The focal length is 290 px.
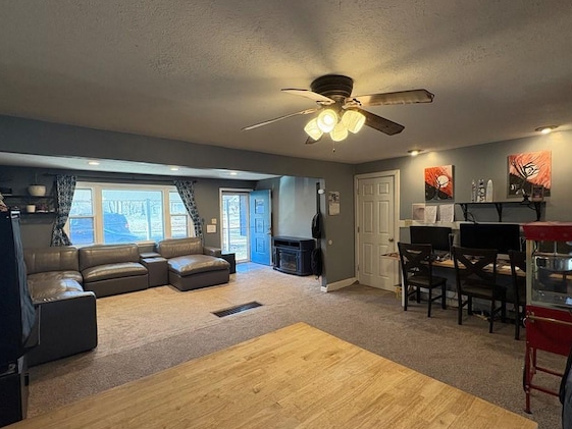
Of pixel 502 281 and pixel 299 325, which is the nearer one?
pixel 299 325

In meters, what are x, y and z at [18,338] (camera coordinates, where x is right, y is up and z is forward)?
(-1.38, -0.64, 1.52)

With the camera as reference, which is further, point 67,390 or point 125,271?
point 125,271

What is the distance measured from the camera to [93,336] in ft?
10.4

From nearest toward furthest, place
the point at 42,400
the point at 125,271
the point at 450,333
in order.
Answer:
the point at 42,400
the point at 450,333
the point at 125,271

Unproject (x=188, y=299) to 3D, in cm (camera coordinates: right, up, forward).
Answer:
(-163, -142, 487)

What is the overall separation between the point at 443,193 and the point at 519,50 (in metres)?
3.07

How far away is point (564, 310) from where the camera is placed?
6.39 feet

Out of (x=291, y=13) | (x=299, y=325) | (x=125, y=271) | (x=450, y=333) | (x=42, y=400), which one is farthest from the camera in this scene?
(x=125, y=271)

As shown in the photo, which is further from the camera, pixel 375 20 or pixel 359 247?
pixel 359 247

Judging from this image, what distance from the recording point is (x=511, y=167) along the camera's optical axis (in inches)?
147

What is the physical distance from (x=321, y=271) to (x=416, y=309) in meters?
2.16

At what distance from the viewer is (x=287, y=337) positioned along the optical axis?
1657mm

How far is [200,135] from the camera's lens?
3.36 m

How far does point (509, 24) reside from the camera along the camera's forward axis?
138cm

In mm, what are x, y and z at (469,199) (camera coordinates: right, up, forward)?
(2659, 216, 4152)

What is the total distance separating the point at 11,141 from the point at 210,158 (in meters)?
1.88

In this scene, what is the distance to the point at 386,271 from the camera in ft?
17.1

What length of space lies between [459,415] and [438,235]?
12.1 ft

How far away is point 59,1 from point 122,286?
4.94 m

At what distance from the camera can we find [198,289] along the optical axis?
212 inches

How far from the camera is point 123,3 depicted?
1230 mm

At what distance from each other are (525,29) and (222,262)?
5.32 metres
